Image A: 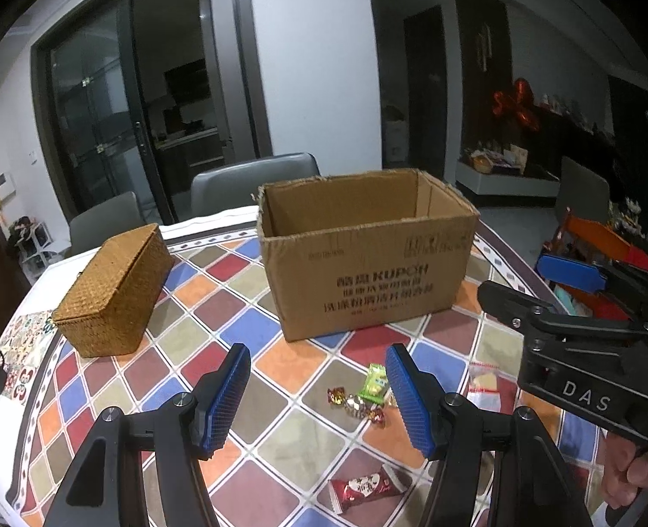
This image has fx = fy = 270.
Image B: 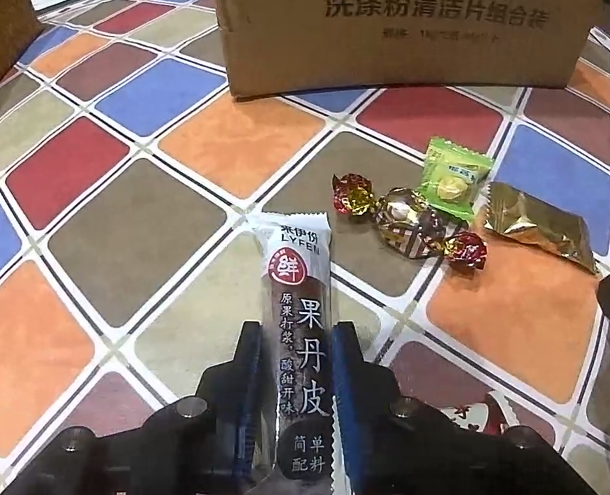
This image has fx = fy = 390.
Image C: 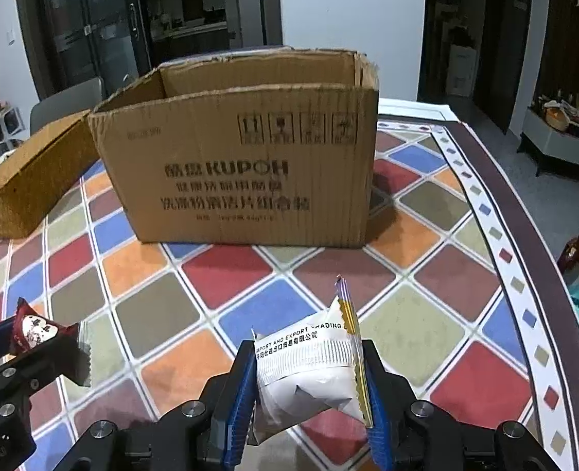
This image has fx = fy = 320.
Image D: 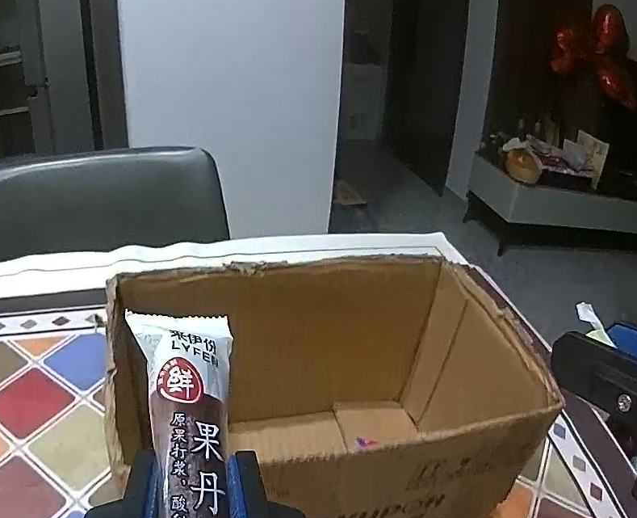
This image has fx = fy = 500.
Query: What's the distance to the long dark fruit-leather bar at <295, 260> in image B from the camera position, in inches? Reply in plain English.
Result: Looking through the camera, the long dark fruit-leather bar at <295, 260> in image B is about 4.9 inches away.
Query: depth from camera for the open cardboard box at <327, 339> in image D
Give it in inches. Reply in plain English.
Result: The open cardboard box at <327, 339> in image D has a depth from the camera of 13.8 inches.
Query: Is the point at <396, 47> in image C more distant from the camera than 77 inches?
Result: No.
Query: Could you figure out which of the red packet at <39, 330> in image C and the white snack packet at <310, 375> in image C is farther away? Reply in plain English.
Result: Of the red packet at <39, 330> in image C and the white snack packet at <310, 375> in image C, the one sitting further away is the red packet.
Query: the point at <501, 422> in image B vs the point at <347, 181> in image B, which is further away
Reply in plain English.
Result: For the point at <501, 422> in image B versus the point at <347, 181> in image B, the deeper object is the point at <347, 181> in image B.
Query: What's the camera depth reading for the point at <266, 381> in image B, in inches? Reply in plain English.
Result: The range from the camera to the point at <266, 381> in image B is 4.1 inches.
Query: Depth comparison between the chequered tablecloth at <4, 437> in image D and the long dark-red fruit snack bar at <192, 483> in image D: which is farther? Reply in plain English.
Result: Given the chequered tablecloth at <4, 437> in image D and the long dark-red fruit snack bar at <192, 483> in image D, the farther one from the lens is the chequered tablecloth.
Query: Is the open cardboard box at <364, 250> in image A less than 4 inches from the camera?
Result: No.
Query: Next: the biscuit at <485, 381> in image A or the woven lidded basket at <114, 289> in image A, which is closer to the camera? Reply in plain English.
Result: Of the woven lidded basket at <114, 289> in image A and the biscuit at <485, 381> in image A, the one nearer the lens is the biscuit.
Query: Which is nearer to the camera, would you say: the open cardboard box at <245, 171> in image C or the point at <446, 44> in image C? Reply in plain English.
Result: For the open cardboard box at <245, 171> in image C versus the point at <446, 44> in image C, closer to the camera is the open cardboard box at <245, 171> in image C.
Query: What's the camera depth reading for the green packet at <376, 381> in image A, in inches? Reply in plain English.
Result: The camera is separated from the green packet at <376, 381> in image A by 9.8 inches.
